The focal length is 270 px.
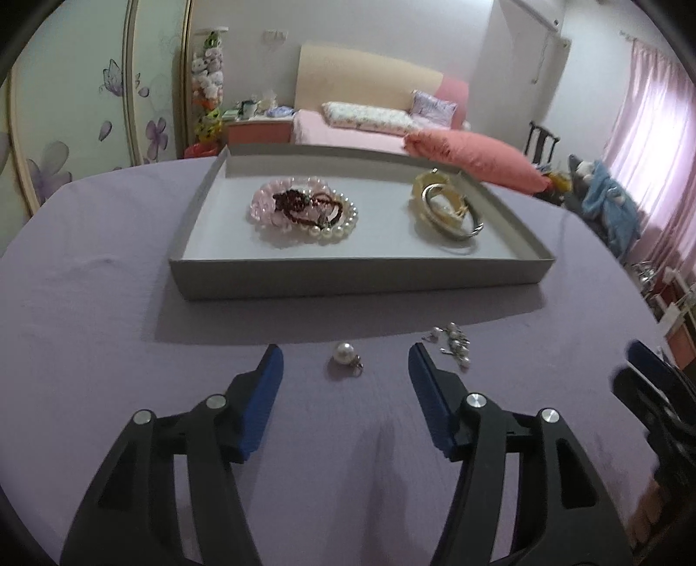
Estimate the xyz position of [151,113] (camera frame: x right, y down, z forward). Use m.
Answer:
(-1.109, -0.964, 0.967)

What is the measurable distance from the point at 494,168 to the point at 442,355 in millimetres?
1232

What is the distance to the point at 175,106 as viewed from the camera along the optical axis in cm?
127.1

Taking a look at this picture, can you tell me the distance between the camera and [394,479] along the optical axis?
0.335 feet

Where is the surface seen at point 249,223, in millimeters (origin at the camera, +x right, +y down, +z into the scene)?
(-83, -51, 213)

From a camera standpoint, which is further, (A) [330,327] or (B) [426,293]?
(B) [426,293]

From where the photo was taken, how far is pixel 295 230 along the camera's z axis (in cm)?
21.5

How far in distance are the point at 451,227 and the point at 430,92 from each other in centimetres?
219.0

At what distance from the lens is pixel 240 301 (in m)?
0.159

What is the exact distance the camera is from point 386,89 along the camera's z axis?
165.5cm

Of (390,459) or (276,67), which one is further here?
(276,67)

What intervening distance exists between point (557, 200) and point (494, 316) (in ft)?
7.992

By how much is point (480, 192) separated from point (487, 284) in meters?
0.170

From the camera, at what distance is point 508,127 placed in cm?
207.3

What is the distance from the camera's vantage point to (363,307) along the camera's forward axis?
173 mm

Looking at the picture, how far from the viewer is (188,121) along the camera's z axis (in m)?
1.468

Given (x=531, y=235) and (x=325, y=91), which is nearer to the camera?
(x=531, y=235)

